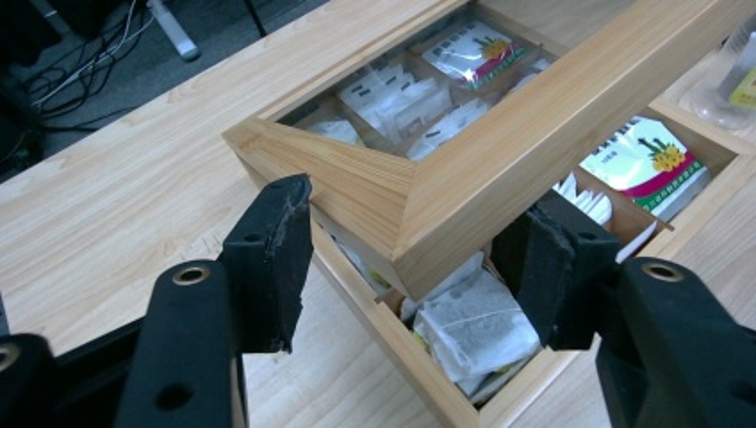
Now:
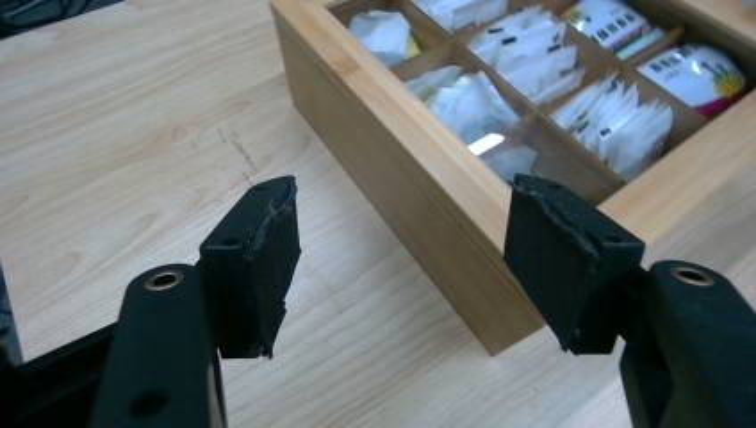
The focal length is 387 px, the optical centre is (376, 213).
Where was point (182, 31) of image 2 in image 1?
[168, 142]
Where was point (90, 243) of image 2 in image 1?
hidden
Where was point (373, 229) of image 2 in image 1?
[347, 327]
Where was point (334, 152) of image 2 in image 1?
hidden
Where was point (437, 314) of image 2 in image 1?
[410, 412]
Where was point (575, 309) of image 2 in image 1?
on the gripper
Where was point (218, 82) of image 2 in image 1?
[201, 191]
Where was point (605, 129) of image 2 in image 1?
hidden
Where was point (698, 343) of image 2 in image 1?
on the gripper
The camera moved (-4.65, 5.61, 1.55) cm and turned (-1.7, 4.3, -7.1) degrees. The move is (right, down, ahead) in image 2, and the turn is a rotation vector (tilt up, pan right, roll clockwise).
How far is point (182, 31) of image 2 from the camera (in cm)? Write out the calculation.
Match in image 1: (168, 142)
Lens distortion: small
Without the rotation = (168, 142) rotated by (1.7, -4.3, 7.1) degrees = (139, 98)
Shift in y = 98 - 31 = 67 px
Pixels from centre = 98 - 213 = -115 px
Depth = (focal length * move down - pixels from centre * move ahead) / shift = (387 * 5.61 - (-115) * 1.55) / 67 = (2171.07 - (-178.25)) / 67 = 2349.32 / 67 = 35.1 cm
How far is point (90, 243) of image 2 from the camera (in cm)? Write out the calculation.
Match in image 1: hidden, so can't triangulate
Depth: about 23.9 cm
